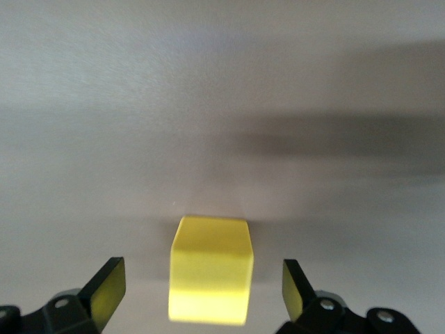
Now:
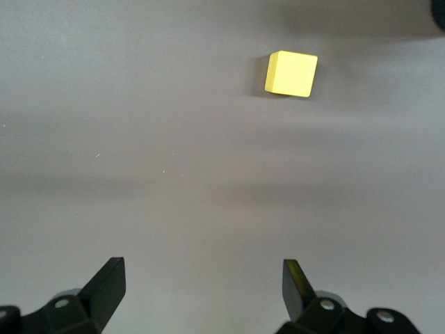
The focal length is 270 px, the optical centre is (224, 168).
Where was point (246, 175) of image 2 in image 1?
out of view
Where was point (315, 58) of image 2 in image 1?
[251, 259]
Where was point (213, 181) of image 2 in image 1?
out of view
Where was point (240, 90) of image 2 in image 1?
[140, 272]
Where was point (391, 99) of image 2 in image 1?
[421, 276]
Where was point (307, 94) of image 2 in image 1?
[243, 321]
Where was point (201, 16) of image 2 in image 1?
[53, 160]
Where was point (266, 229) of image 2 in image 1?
out of view
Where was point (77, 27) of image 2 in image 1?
out of view
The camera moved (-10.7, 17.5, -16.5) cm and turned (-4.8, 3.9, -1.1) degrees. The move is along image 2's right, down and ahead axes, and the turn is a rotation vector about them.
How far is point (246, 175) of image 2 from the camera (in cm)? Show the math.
In image 1: out of view, so can't triangulate
Estimated depth ≈ 42.3 cm
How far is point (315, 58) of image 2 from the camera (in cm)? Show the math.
In image 1: (251, 259)
Lens distortion: small
Without the rotation = (251, 259) rotated by (4.8, -3.9, 1.1) degrees = (231, 234)
Disparity in y = 234 - 58 = 176 px
Pixels from centre = 234 - 168 = 66 px
Depth = (focal length * move down - pixels from centre * move ahead) / disparity = (270 * 17.5 - 66 * (-16.5)) / 176 = (4725 - (-1089)) / 176 = 5814 / 176 = 33.0 cm
